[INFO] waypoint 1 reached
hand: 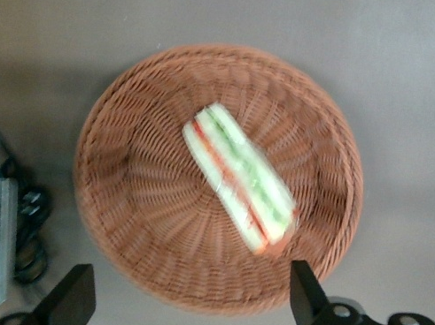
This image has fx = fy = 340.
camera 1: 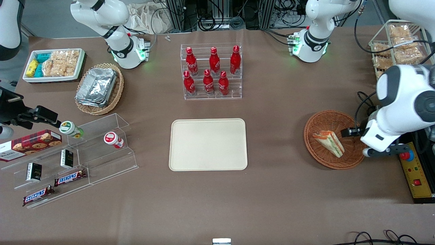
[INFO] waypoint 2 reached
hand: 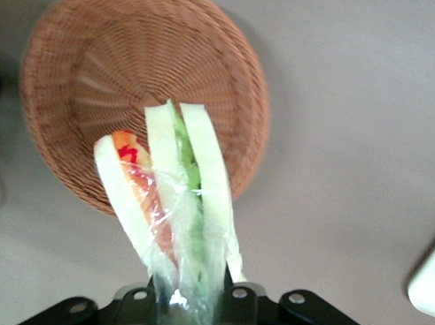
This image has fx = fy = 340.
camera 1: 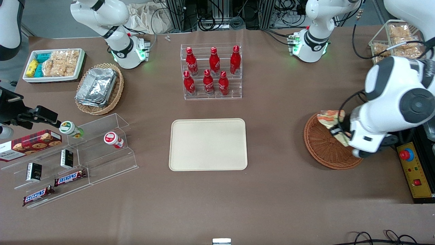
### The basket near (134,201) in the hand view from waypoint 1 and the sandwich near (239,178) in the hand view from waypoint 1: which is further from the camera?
the basket

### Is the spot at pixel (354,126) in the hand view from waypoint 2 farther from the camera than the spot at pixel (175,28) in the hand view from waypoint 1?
yes

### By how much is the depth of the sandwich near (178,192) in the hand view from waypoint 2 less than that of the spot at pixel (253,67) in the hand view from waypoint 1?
0.173 m

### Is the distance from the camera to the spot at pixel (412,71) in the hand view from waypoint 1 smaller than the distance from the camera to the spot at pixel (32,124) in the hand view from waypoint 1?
yes

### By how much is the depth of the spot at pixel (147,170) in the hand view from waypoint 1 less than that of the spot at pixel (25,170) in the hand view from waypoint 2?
0.130 m

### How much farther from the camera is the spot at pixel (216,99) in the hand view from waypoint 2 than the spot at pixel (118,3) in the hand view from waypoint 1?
0.058 m

